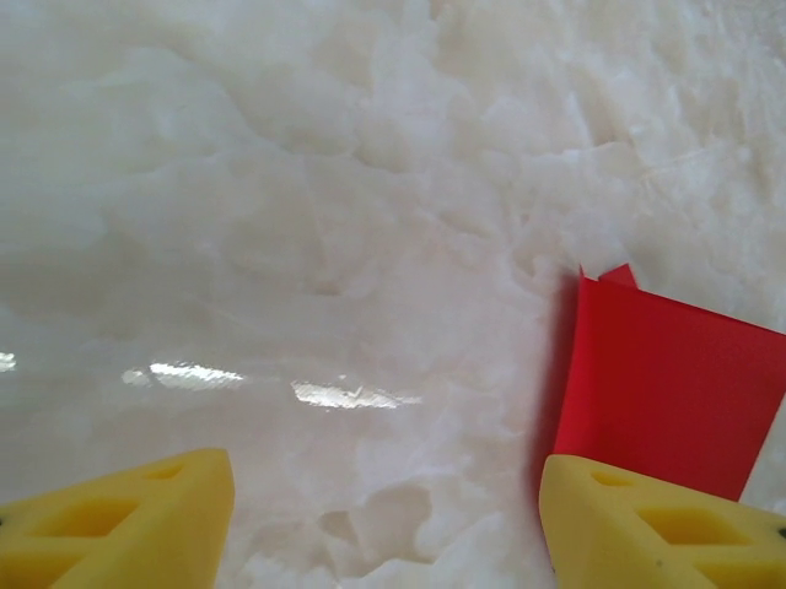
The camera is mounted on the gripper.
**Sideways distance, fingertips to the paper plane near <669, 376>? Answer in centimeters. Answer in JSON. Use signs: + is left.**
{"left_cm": -11.9}

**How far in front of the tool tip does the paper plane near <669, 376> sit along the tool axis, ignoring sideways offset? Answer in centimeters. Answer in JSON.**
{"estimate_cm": 9.9}

